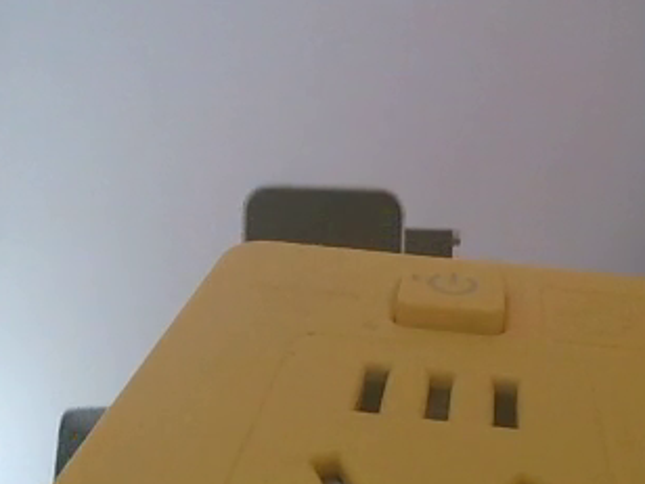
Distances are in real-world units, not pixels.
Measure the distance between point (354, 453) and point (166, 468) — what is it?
0.054 ft

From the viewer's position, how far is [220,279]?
0.101 meters

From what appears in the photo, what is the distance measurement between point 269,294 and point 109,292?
685 millimetres

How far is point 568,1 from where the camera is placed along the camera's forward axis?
721mm

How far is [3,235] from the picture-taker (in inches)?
29.84

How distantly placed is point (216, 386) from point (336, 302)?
0.78 inches

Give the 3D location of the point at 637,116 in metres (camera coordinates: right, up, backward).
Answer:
(0.285, 0.114, -0.723)

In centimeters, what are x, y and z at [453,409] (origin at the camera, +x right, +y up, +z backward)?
(1.3, -1.6, -7.9)

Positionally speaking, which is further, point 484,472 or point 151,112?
point 151,112

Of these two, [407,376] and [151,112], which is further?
[151,112]

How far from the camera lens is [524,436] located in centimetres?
7.5

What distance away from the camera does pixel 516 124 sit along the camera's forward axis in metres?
0.730

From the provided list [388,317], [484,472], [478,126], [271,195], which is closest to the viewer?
[484,472]

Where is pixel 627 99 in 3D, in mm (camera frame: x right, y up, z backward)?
(275, 129, -723)

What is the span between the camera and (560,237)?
2.407 ft

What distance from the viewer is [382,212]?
21.7cm

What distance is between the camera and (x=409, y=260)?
4.10 inches

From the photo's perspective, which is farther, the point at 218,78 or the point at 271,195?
the point at 218,78

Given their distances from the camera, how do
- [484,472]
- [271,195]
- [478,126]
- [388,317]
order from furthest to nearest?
[478,126] > [271,195] > [388,317] > [484,472]

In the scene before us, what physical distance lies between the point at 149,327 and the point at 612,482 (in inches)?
28.09

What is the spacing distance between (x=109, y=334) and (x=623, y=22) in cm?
53.9

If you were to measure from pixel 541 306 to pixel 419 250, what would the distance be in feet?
0.412

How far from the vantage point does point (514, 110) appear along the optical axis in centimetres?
72.9
